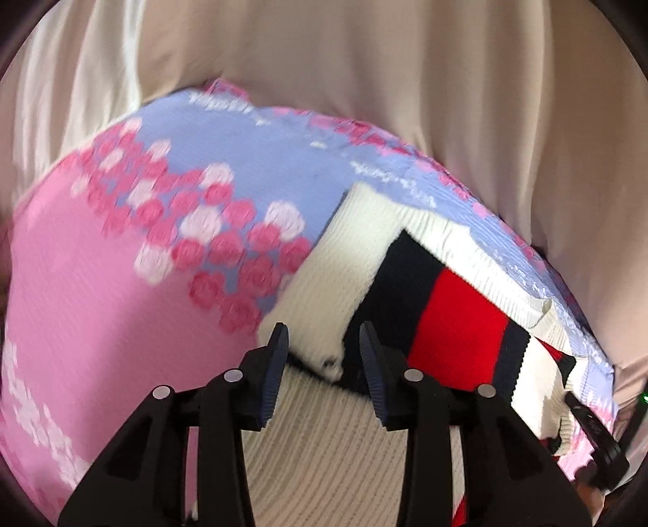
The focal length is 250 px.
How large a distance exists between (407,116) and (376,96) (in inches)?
2.43

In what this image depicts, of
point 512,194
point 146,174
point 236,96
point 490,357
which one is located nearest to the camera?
point 490,357

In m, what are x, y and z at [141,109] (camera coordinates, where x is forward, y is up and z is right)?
(0.258, 0.246, -0.288)

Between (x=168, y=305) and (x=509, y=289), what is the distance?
0.378 m

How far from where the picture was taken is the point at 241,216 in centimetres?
21.9

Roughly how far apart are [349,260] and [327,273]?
0.024 meters

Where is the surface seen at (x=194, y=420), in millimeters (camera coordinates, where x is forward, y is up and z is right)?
(64, -53, -44)

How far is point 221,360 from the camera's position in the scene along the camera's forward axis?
0.158 metres

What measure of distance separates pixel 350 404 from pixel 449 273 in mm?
151

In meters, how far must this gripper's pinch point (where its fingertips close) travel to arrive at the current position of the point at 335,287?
0.065

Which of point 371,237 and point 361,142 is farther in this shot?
point 361,142

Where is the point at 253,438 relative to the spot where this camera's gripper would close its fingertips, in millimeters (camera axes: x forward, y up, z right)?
(6, -84, -48)

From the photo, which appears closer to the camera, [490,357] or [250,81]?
[490,357]

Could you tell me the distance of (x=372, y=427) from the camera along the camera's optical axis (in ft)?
0.525

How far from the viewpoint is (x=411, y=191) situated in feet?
0.999

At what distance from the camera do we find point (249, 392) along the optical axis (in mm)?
72

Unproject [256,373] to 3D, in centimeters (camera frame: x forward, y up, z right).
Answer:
(8.0, -3.8, -2.4)

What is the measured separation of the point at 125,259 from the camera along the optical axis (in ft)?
0.550

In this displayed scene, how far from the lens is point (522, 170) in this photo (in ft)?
0.864

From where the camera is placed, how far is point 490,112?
23.5 cm

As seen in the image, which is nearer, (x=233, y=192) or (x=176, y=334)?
(x=176, y=334)

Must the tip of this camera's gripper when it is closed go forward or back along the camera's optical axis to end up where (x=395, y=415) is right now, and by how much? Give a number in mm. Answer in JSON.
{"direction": "back", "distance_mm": 65}

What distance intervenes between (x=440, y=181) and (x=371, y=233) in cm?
23.2

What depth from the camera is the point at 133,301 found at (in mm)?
155

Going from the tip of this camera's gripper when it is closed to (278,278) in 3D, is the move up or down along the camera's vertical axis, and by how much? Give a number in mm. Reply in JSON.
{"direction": "up", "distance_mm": 24}

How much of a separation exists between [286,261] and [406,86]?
0.317 meters

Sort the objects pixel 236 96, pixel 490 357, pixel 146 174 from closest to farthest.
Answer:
pixel 490 357 < pixel 146 174 < pixel 236 96
